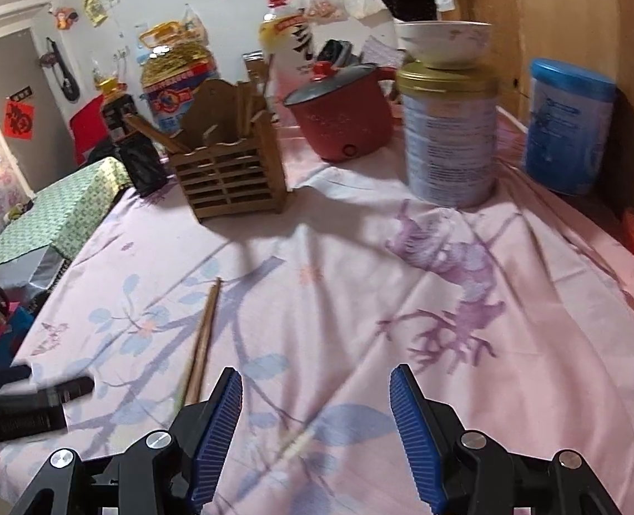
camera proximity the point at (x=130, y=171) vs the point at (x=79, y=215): The point at (x=130, y=171).
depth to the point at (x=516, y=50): 56.0 cm.
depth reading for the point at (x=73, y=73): 217.8 cm.
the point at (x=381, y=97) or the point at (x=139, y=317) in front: The point at (x=139, y=317).
